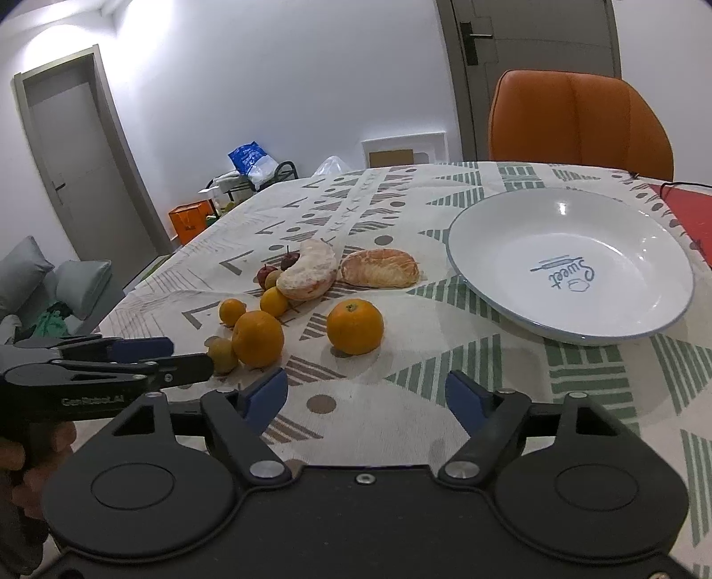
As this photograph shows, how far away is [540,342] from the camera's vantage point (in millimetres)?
197

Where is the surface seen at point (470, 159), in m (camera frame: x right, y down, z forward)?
(0.549, -0.707, 1.577)

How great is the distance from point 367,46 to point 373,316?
1.70 meters

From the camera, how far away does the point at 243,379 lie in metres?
0.23

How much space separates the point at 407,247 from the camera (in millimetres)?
317

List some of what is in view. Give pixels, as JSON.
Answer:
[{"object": "empty white bowl", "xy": [489, 285]}]

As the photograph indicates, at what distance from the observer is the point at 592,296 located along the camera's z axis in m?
0.21

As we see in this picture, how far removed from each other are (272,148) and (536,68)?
158.9 cm

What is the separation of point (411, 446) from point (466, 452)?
0.369 feet

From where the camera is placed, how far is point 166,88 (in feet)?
5.75

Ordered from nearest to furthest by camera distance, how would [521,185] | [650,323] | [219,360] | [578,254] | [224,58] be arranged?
[650,323] < [219,360] < [578,254] < [521,185] < [224,58]

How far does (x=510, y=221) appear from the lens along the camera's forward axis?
284 mm

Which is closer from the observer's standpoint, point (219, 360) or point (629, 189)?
point (219, 360)

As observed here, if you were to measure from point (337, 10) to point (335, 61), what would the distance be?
0.991 feet

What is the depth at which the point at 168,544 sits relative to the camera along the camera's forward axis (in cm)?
3.2

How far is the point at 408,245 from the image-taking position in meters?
0.32

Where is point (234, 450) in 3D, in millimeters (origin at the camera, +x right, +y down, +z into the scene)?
(-28, 33, 61)

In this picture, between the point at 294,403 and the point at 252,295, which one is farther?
the point at 252,295
